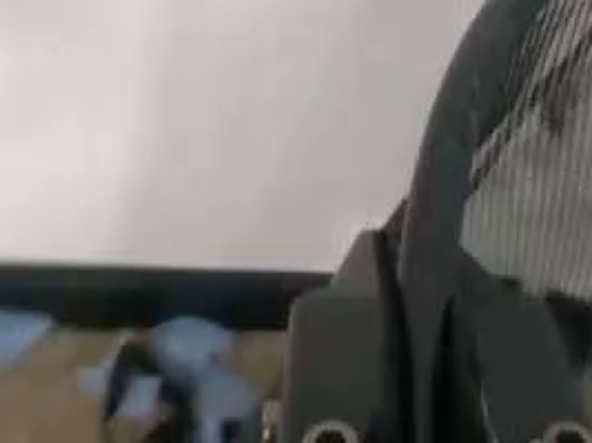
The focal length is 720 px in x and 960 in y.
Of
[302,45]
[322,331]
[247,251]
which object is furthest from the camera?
[247,251]

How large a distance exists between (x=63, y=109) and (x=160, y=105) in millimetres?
44

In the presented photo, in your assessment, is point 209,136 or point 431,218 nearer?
point 431,218

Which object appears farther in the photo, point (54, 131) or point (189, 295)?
point (189, 295)

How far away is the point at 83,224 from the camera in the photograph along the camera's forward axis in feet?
1.334

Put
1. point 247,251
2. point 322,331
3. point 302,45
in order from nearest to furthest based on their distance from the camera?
1. point 322,331
2. point 302,45
3. point 247,251

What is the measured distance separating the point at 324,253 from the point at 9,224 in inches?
7.16

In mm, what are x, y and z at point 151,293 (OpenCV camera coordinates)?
(-89, 34, 453)

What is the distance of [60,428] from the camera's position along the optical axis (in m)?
0.445

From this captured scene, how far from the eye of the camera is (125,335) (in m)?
0.468

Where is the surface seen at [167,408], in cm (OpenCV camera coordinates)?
(-8.1, 8.9, 45.5)

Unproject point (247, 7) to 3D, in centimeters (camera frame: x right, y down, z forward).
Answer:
(-2.1, -6.8, 31.6)

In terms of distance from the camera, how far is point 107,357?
46.3 centimetres

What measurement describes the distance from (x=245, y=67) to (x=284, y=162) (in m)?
0.062

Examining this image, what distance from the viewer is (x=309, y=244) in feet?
1.463

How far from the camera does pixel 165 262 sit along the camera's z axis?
0.441 m

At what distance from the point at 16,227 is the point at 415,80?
22.2cm

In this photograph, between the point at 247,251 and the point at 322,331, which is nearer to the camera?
the point at 322,331

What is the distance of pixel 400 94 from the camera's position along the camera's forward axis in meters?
0.365

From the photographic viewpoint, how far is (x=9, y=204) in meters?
0.389

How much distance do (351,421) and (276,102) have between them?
0.898 feet

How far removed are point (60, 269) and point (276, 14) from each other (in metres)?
0.192

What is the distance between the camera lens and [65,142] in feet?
1.187
